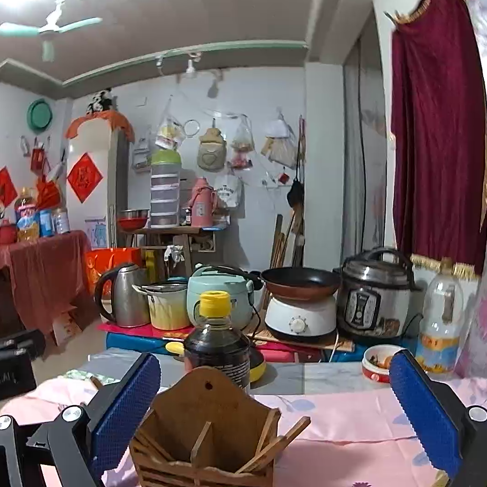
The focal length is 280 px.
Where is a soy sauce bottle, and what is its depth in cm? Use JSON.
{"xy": [214, 344], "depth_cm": 28.2}
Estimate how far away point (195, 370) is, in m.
0.266
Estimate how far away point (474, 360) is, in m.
0.530
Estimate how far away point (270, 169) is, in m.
2.243
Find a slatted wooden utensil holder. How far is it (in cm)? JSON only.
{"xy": [204, 450], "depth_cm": 23.2}
